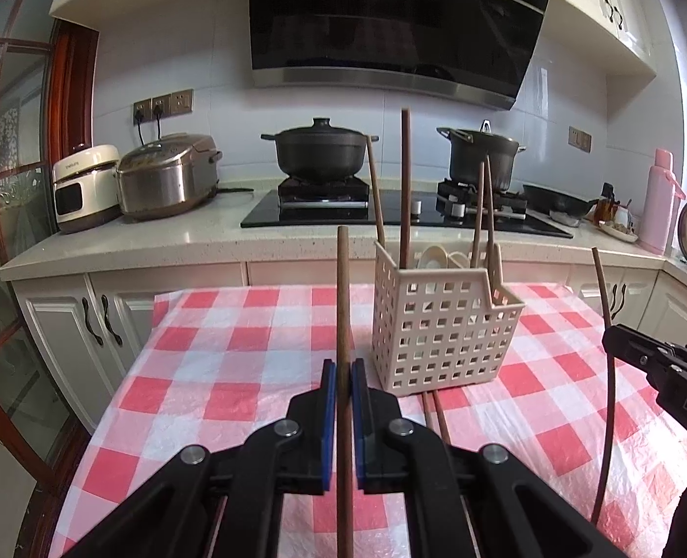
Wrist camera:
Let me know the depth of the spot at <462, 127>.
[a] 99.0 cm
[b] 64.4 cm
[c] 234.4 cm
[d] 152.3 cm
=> a
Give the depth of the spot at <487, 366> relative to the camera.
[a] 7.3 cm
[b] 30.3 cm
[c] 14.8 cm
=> b
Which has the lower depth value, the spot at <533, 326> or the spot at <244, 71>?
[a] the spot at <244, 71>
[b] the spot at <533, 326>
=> b
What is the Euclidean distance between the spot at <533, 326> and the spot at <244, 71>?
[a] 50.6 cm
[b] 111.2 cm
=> b
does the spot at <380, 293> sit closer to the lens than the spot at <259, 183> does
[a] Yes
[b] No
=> a
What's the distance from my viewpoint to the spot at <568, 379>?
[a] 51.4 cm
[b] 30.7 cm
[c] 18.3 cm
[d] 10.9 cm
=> b
